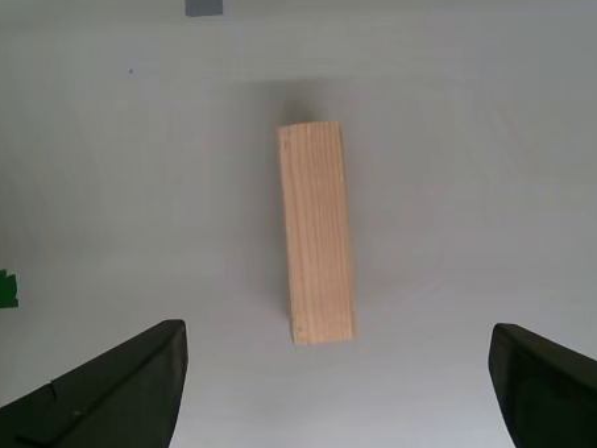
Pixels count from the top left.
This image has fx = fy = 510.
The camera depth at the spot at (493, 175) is 36 cm.
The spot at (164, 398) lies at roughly 9 cm from the camera.
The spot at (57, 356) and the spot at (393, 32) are 31 cm apart.
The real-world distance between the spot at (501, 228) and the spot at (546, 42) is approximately 13 cm.
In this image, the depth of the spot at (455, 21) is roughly 35 cm.
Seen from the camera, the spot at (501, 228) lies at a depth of 36 cm.
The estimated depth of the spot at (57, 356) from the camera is 34 cm.
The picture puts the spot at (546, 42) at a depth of 35 cm.
